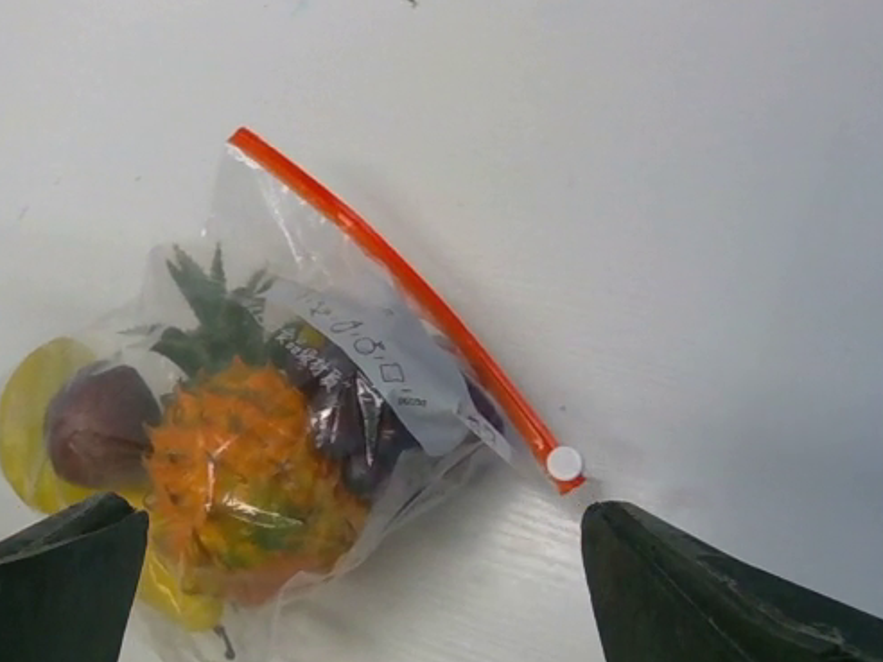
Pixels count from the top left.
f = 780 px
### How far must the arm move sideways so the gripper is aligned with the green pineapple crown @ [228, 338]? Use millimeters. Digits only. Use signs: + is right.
-66

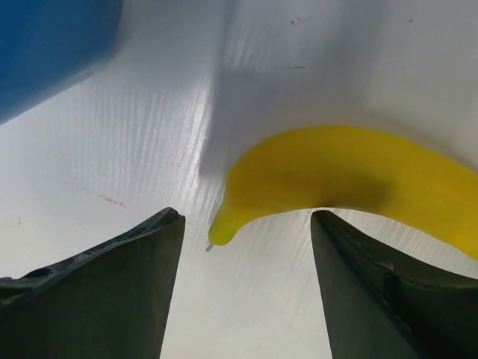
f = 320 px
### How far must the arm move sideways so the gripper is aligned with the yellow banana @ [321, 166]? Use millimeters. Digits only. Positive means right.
+36

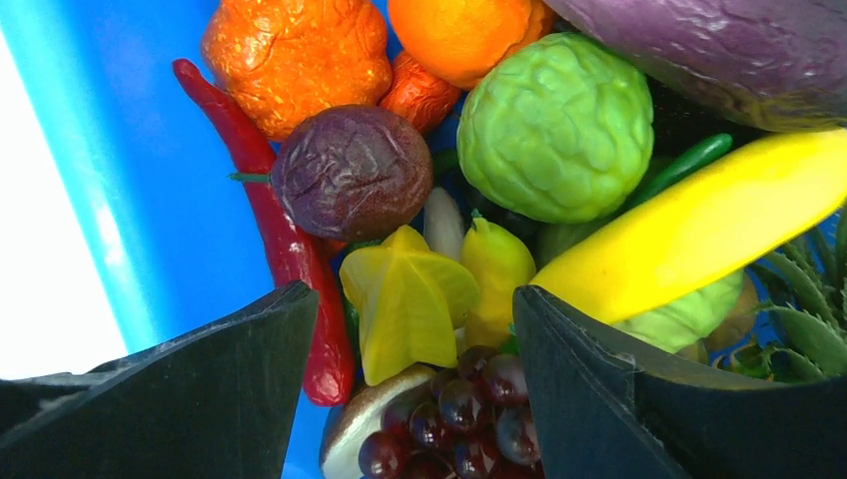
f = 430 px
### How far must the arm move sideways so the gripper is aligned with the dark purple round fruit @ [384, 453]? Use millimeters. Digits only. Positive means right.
-12

